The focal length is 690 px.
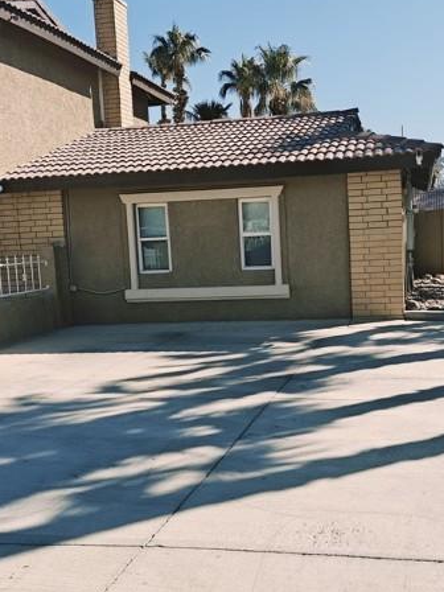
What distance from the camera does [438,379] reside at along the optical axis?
6.96 metres

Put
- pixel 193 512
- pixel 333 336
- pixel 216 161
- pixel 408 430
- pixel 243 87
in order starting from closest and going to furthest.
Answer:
pixel 193 512 < pixel 408 430 < pixel 333 336 < pixel 216 161 < pixel 243 87

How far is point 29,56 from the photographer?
1361 centimetres

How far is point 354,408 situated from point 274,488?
6.26 feet

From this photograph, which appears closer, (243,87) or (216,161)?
(216,161)

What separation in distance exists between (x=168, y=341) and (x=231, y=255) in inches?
93.3

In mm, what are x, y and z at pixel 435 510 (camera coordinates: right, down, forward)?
(1218, 1227, 3824)

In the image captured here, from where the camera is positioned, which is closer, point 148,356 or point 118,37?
point 148,356

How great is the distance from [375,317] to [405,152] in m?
2.75

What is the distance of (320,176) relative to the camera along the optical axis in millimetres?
11338

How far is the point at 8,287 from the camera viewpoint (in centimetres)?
1208

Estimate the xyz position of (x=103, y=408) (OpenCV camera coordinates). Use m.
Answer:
(-1.12, 1.08, 6.68)

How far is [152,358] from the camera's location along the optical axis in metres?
9.17

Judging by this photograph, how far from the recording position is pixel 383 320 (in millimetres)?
11249

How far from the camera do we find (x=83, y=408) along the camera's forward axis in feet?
22.1

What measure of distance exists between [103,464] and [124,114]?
13.6 metres

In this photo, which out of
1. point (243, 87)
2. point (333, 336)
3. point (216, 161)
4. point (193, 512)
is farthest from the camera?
point (243, 87)

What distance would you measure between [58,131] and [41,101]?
2.52ft

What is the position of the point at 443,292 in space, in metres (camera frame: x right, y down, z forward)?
(4.84, -0.07, 14.65)

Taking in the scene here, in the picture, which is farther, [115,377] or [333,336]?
[333,336]

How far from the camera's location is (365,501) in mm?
4044

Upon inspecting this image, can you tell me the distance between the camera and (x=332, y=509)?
3962 mm

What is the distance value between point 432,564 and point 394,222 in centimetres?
847
